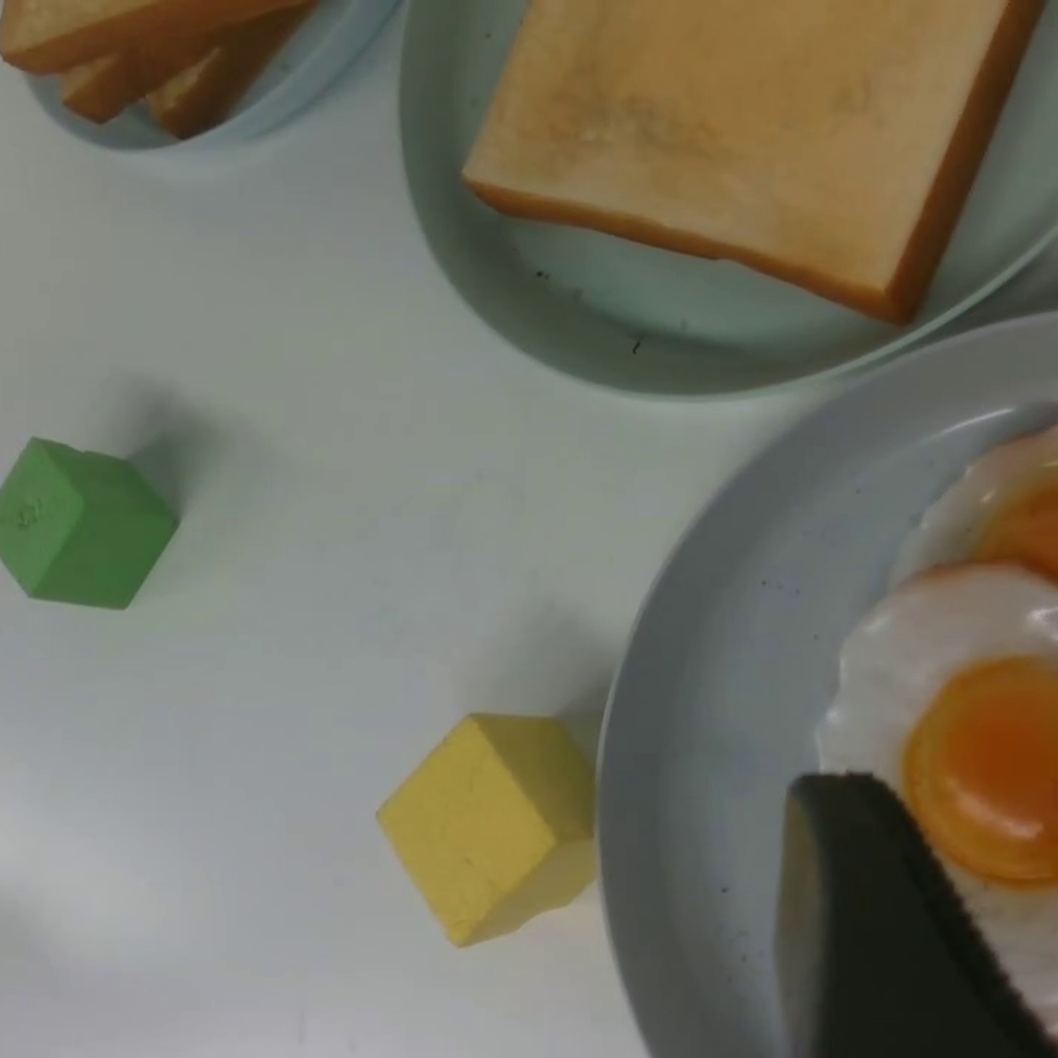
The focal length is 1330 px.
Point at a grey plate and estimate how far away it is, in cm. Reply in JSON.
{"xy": [769, 585], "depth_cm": 28.0}
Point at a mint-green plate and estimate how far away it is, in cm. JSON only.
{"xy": [638, 318], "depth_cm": 31.1}
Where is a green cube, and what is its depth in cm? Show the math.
Pixel: (77, 523)
Opposite edges: (4, 485), (149, 571)
Apparent size = sqrt((149 - 4)^2 + (571 - 485)^2) = 169 px
Real size: about 4.8 cm
Depth = focal length * real size / apparent size = 1330 * 4.8 / 169 = 37.8 cm
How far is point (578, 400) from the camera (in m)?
0.32
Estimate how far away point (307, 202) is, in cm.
38.3
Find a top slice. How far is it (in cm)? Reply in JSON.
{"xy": [742, 130], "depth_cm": 28.2}
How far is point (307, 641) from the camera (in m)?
0.36
